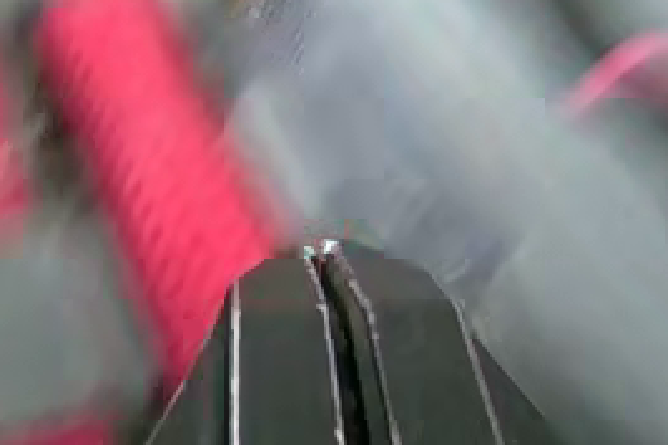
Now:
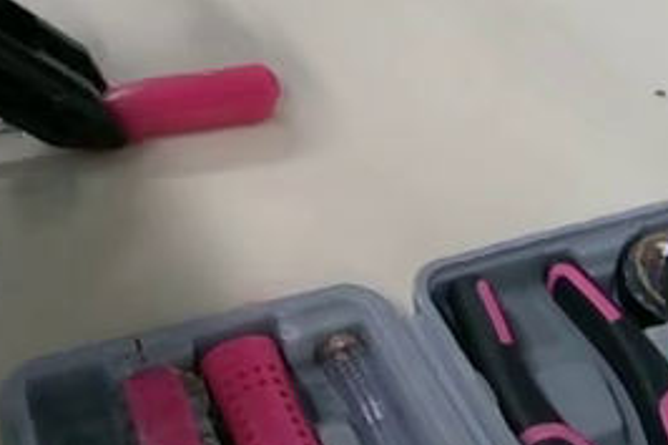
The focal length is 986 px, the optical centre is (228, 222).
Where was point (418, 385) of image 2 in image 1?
[399, 6]
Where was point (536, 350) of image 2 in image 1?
out of view
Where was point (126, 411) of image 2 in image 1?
out of view
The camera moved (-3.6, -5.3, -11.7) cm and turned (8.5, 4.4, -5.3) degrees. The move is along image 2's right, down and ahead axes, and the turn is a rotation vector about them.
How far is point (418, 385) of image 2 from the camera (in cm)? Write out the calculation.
Match in image 1: (399, 6)
Lens distortion: small
Without the rotation = (399, 6) rotated by (-8.5, -4.4, 5.3) degrees = (331, 170)
Parallax in y = 170 - 385 = -215 px
Pixels from centre = 170 - 222 = -52 px
Depth = (focal length * move down - pixels from centre * move ahead) / parallax = (986 * (-5.3) - (-52) * (-11.7)) / (-215) = (-5225.8 - 608.4) / (-215) = -5834.2 / (-215) = 27.1 cm
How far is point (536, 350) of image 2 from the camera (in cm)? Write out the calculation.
Match in image 1: out of view, so can't triangulate
Depth by eye ~ 28.8 cm
